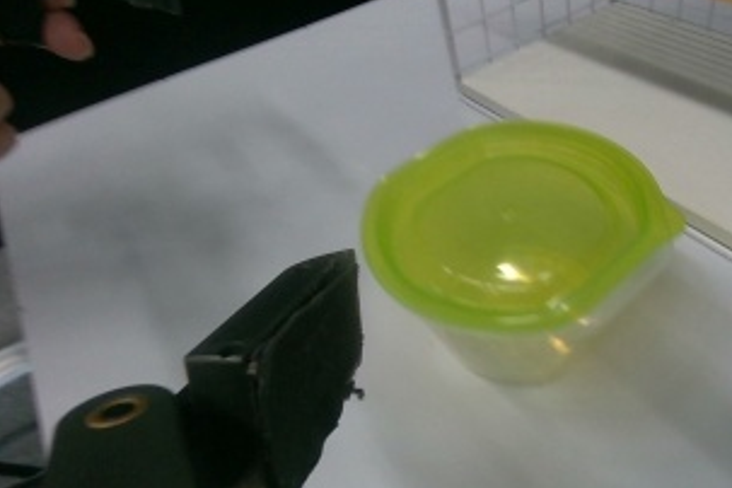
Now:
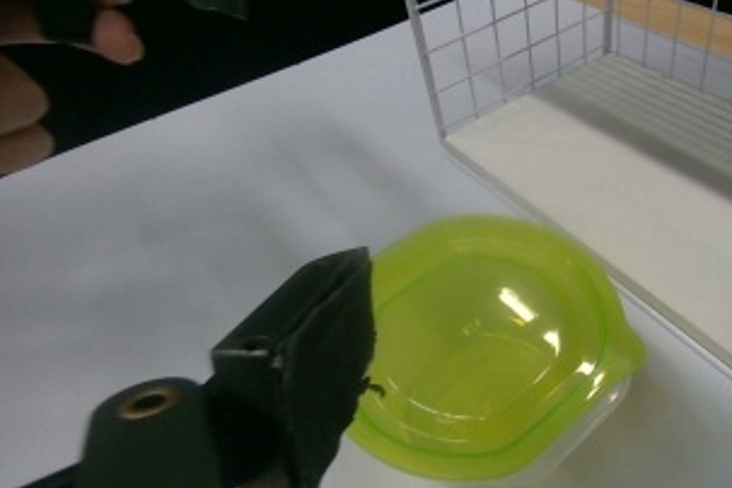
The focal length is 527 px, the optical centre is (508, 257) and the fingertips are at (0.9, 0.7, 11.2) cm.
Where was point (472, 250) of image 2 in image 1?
[503, 154]
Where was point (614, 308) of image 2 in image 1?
[652, 188]
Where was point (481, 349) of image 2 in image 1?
[515, 234]
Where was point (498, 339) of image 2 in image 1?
[532, 227]
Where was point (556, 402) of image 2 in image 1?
[597, 271]
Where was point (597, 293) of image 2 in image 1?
[633, 178]
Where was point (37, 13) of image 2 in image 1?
out of view
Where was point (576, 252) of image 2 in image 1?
[609, 148]
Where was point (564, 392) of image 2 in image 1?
[604, 263]
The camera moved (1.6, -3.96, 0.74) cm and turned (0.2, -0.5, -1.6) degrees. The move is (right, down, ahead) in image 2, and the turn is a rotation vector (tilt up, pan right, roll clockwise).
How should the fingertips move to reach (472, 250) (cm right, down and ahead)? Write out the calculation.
Match in image 1: (503, 154)
Lens distortion: small
Corrected for the turn = (503, 154) rotated by (-0.2, 0.5, 1.6) degrees = (510, 156)
Shift in y = 156 − 250 = -94 px
Pixels from centre = 156 − 257 = -101 px
Depth = (focal length × move down − pixels from centre × move ahead) / shift = (527 × (-3.96) − (-101) × 0.74) / (-94) = (-2086.92 − (-74.74)) / (-94) = -2012.18 / (-94) = 21.4 cm
Right of the camera = (x − centre x) × depth / focal length = (472 − 508) × 21.4 / 527 = -1.5 cm
Down from the camera = (y − centre y) × depth / focal length = (250 − 257) × 21.4 / 527 = -0.3 cm
From the fingertips = (right, down, depth) − fingertips = (-1.5, -0.3, 21.4) − (0.9, 0.7, 11.2) = (-2.4, -1.0, 10.2) cm
If I closed now, would that point be between the fingertips? no
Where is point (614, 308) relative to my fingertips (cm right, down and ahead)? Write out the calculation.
Match in image 1: (652, 188)
Lens distortion: small
Corrected for the turn = (652, 188) rotated by (-0.2, 0.5, 1.6) degrees = (659, 194)
Shift in y = 194 − 308 = -114 px
Pixels from centre = 194 − 257 = -63 px
Depth = (focal length × move down − pixels from centre × move ahead) / shift = (527 × (-3.96) − (-63) × 0.74) / (-114) = (-2086.92 − (-46.62)) / (-114) = -2040.3 / (-114) = 17.9 cm
Right of the camera = (x − centre x) × depth / focal length = (614 − 508) × 17.9 / 527 = 3.6 cm
Down from the camera = (y − centre y) × depth / focal length = (308 − 257) × 17.9 / 527 = 1.7 cm
From the fingertips = (right, down, depth) − fingertips = (3.6, 1.7, 17.9) − (0.9, 0.7, 11.2) = (2.7, 1.0, 6.7) cm
If I closed now, would that point be between the fingertips? no
